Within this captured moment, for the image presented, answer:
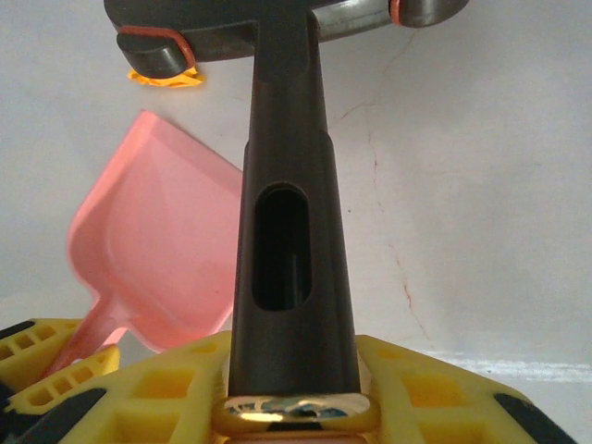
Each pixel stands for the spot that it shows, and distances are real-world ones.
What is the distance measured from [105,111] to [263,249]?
290mm

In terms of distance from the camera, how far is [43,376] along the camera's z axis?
0.230m

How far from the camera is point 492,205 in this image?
181 mm

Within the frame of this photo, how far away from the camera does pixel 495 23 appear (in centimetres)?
17.8

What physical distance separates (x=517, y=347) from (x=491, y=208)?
0.230 ft

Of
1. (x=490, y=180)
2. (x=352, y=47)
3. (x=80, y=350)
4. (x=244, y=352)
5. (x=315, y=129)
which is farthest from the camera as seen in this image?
(x=80, y=350)

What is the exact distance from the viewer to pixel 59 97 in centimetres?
32.9

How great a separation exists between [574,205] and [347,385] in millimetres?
164

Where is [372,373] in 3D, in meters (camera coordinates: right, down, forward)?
(0.016, 0.031, 0.074)

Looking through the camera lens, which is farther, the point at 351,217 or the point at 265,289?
the point at 351,217

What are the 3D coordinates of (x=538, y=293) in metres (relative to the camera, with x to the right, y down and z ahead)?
(0.118, 0.035, 0.174)

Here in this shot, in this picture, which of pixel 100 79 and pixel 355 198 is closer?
pixel 355 198

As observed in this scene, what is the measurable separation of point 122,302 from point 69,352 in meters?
0.045

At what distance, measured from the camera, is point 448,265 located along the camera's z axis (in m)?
0.191

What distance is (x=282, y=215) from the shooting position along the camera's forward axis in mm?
82

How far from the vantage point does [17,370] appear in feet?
0.706

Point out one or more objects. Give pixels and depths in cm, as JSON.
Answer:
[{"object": "brush", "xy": [282, 120], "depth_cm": 8.8}]

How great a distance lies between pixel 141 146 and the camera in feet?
0.929
